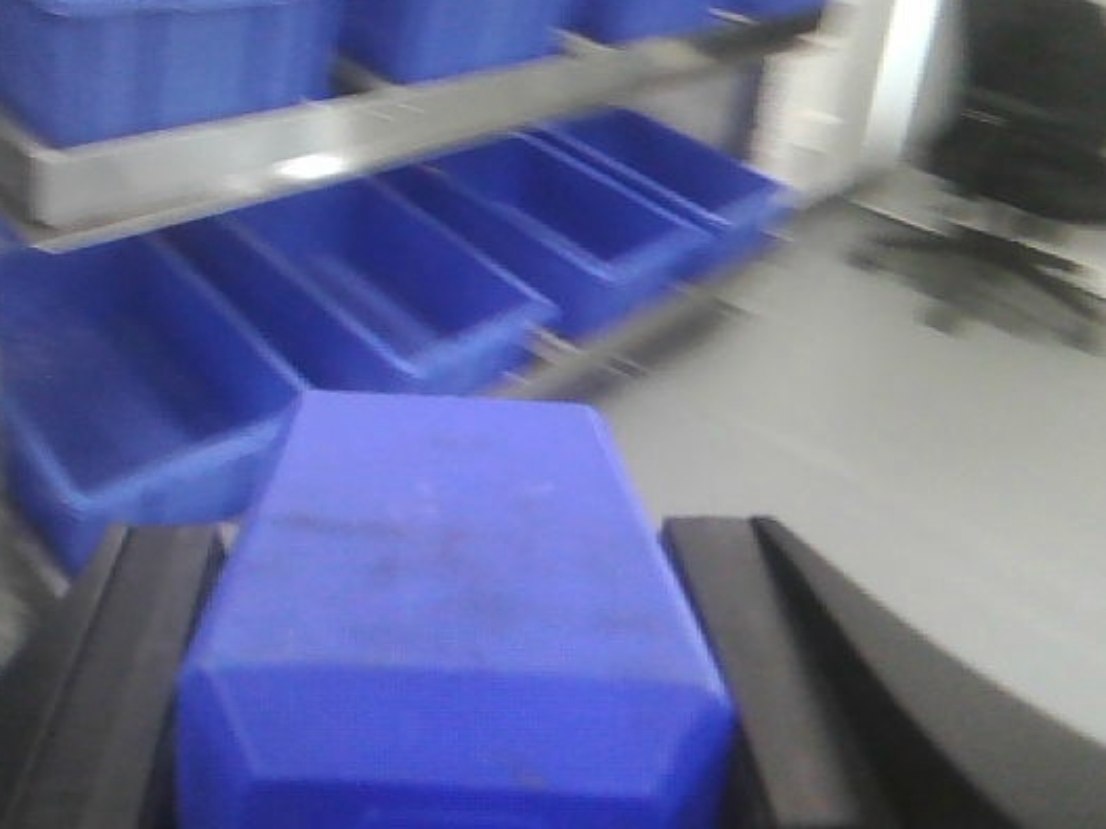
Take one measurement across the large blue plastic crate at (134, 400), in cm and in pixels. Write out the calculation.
Real size ≈ 34.5 cm
Endpoints: (1, 414), (298, 385)
Size in the image = √((298 - 1)² + (414 - 385)²) = 298 px
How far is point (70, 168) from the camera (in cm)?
94.6
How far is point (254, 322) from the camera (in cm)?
155.4
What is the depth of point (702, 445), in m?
1.997
